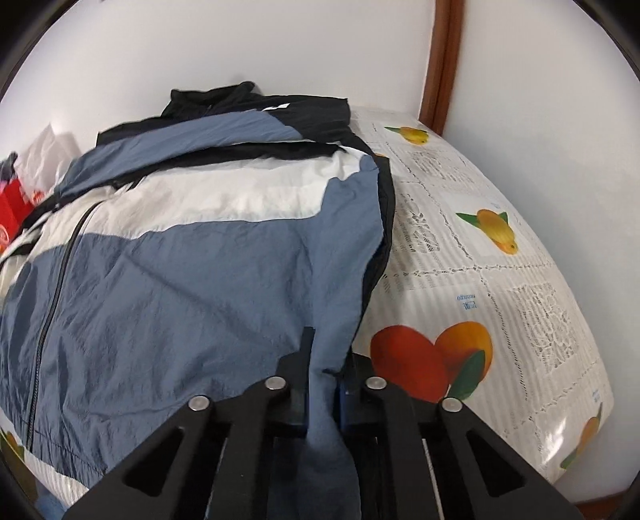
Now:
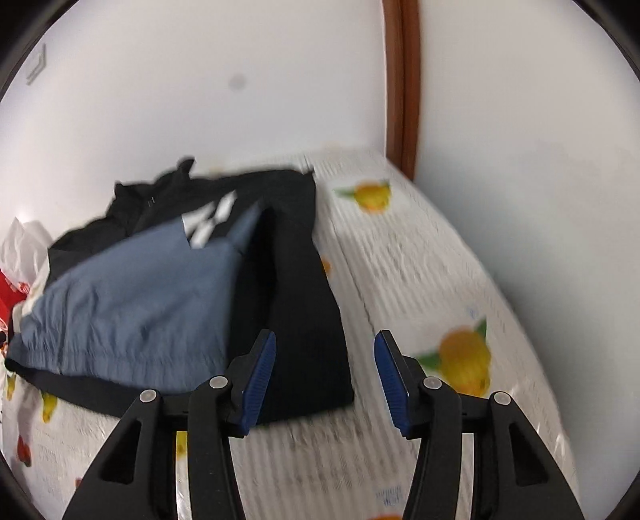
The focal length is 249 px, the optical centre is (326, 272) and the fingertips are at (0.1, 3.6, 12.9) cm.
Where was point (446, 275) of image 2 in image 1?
[474, 185]
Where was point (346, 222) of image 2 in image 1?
[395, 142]
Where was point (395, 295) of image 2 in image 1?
[438, 181]
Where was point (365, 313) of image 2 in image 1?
[418, 183]
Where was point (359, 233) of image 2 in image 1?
[406, 149]
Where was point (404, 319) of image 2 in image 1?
[447, 192]
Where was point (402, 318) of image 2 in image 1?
[446, 191]
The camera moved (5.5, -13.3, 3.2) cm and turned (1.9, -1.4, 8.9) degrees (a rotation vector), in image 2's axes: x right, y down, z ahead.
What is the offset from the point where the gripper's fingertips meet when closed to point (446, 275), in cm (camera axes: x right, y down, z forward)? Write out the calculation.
Match in image 1: (474, 185)
Lens distortion: too large to triangulate
Depth by eye ≈ 22.6 cm
Right of the camera ≈ 11.9 cm
Down from the camera ≈ 0.3 cm
Offset = (right, down, depth) - fingertips = (11.9, 0.3, 22.6) - (0.1, 3.6, 12.9) = (11.8, -3.3, 9.7) cm
Between the fingers? no
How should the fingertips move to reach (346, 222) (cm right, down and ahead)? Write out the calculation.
Match in image 1: (395, 142)
Lens distortion: too large to triangulate
Depth by eye ≈ 28.8 cm
Right of the camera = (x - centre x) × depth / focal length = (346 - 326) × 28.8 / 249 = 2.3 cm
Down from the camera = (y - centre y) × depth / focal length = (222 - 272) × 28.8 / 249 = -5.8 cm
Offset = (right, down, depth) - fingertips = (2.3, -5.8, 28.8) - (0.1, 3.6, 12.9) = (2.2, -9.4, 15.9) cm
Between the fingers? no
